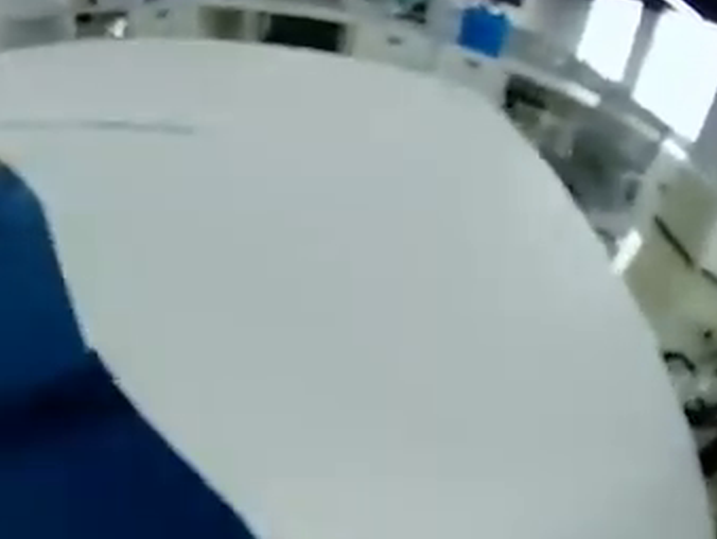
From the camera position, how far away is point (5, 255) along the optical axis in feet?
0.72

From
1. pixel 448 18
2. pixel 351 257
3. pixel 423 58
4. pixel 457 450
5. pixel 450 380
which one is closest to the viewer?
pixel 457 450

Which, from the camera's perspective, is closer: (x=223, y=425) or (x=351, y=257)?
(x=223, y=425)

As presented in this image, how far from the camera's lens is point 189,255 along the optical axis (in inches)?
10.34

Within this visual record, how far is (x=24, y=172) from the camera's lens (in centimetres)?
31.3

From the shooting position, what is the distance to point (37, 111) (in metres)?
0.44

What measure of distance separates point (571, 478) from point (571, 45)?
24.020 feet

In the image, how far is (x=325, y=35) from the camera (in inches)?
117.19

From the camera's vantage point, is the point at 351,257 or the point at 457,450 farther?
the point at 351,257

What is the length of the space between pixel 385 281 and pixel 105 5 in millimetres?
2593

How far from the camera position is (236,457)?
166 mm

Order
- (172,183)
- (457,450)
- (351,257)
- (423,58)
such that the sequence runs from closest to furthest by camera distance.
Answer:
(457,450)
(351,257)
(172,183)
(423,58)

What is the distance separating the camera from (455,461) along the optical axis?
192 mm

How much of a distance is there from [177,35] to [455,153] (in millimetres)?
2111

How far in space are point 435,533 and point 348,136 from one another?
16.48 inches

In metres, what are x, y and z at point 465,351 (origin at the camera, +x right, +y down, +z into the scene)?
(0.064, 0.045, 0.254)

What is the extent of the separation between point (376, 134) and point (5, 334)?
44.0 centimetres

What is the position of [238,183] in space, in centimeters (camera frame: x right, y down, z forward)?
(-9.4, -7.2, 34.8)

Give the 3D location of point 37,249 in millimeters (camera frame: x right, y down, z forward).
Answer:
(-203, -22, 233)

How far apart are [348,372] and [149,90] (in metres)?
0.52

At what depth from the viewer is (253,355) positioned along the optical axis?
212 mm

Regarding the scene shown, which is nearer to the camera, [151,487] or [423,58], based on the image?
[151,487]

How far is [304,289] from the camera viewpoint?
26.1 cm
